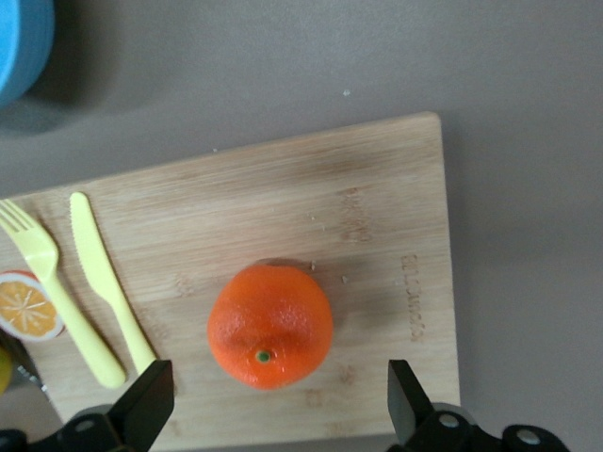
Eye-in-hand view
[INFO] gripper tip distance to the fork: 18.6cm.
[INFO] the yellow toy knife offset left or right of the jaws: 12.5cm to the left.
[INFO] up/down move to align with the yellow toy knife (tool frame): 2.0cm up.
[INFO] claw alignment to the wooden cutting board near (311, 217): 1.4cm to the right, then 6.4cm up.
[INFO] the orange slice horizontal offset from tool tip: 18.9cm to the left.
